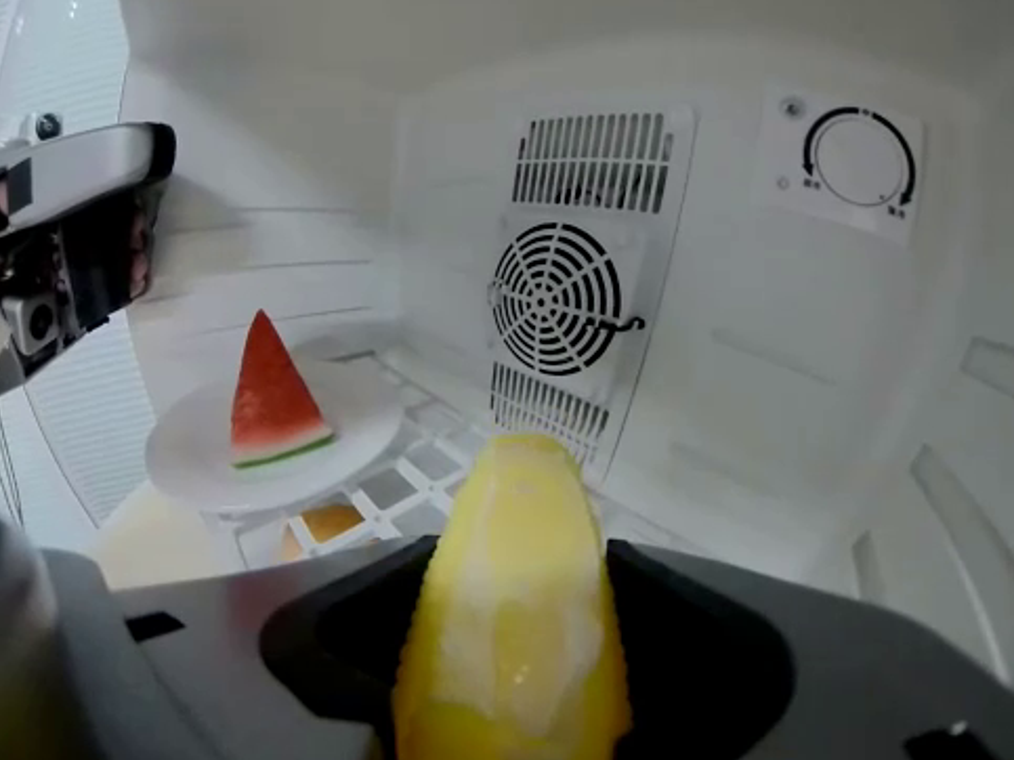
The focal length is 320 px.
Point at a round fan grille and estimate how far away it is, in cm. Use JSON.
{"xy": [555, 286], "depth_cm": 15.6}
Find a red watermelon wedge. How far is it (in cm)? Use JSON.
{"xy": [273, 416], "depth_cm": 12.9}
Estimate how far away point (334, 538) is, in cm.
11.0
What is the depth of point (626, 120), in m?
0.120
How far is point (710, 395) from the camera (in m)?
0.134
